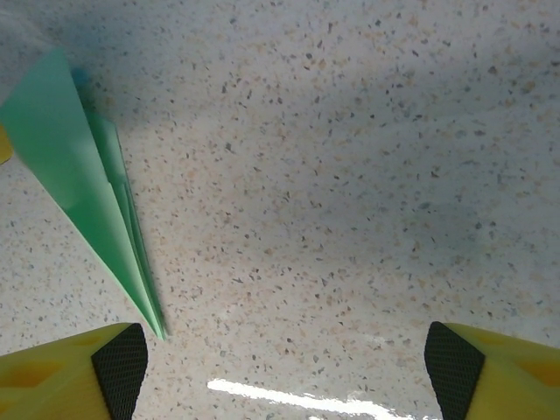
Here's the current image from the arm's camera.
the surface at x=11, y=119-the surface at x=198, y=351 closer to camera = surface at x=198, y=351
the surface at x=205, y=325-the surface at x=433, y=276 closer to camera = surface at x=433, y=276
the surface at x=199, y=244-the surface at x=462, y=120 closer to camera = surface at x=462, y=120
the surface at x=384, y=368 distance to camera (cm) = 14
real distance the surface at x=384, y=368 to the surface at x=433, y=276 (cm) = 4
the surface at x=11, y=119 ↔ the surface at x=462, y=120 distance (cm) = 27
dist the surface at x=198, y=351 to the surface at x=199, y=244 (cm) = 6
